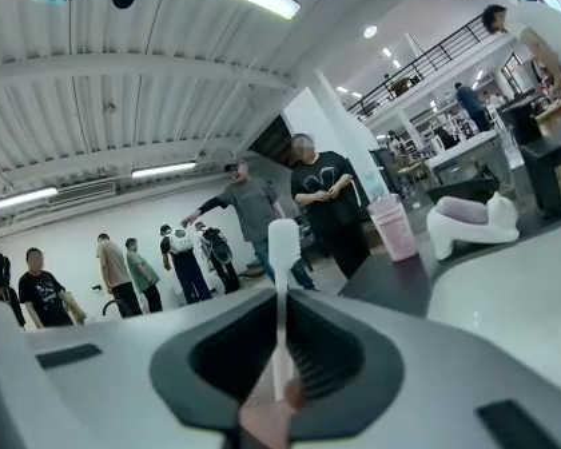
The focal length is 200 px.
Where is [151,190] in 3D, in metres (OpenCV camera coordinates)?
(-2.637, -0.633, 3.672)

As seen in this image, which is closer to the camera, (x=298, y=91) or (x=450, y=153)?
(x=450, y=153)

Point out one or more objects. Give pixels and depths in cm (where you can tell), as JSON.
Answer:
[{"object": "cup", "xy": [393, 230], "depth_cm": 35.5}, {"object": "toothbrush", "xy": [283, 293]}]

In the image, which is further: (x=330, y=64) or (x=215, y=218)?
(x=215, y=218)

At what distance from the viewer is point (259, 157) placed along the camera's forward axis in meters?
4.549

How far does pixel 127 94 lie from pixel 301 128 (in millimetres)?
2514

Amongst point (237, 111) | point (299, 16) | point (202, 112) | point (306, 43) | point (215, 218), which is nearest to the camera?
point (299, 16)

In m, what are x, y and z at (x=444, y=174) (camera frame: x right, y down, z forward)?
(1.525, -0.418, 1.533)

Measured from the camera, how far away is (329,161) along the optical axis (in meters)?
1.620

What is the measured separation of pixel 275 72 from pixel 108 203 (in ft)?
12.498

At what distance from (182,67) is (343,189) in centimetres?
197.2

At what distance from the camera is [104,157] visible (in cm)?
229.9

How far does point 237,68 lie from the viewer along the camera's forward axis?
197.2 centimetres

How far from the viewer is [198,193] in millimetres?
4350

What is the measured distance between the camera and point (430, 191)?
116.2 cm

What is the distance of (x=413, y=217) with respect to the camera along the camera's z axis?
2.202 m

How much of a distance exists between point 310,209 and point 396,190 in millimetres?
2037

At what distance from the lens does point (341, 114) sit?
2.258 meters
